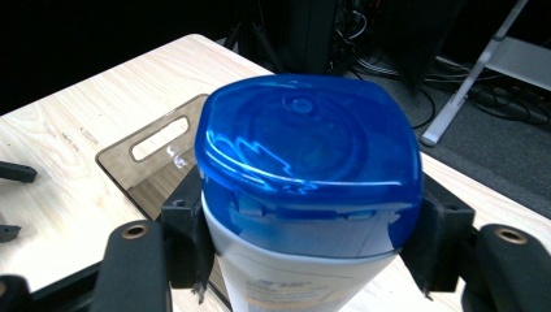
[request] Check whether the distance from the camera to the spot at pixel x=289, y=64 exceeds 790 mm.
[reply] yep
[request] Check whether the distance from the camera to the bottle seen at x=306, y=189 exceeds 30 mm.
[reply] yep
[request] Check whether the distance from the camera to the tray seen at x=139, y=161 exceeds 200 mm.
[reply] yep
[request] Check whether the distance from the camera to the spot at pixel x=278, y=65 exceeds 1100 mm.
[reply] yep
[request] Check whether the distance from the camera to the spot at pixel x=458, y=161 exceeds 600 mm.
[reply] yep
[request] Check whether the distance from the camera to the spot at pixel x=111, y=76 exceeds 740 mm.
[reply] nope
